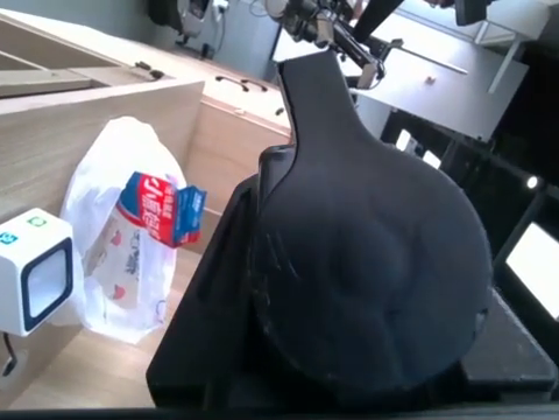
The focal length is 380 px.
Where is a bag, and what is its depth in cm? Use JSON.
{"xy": [124, 261], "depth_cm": 65.9}
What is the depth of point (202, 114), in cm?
99.2
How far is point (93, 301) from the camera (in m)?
0.623
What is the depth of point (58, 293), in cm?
47.0
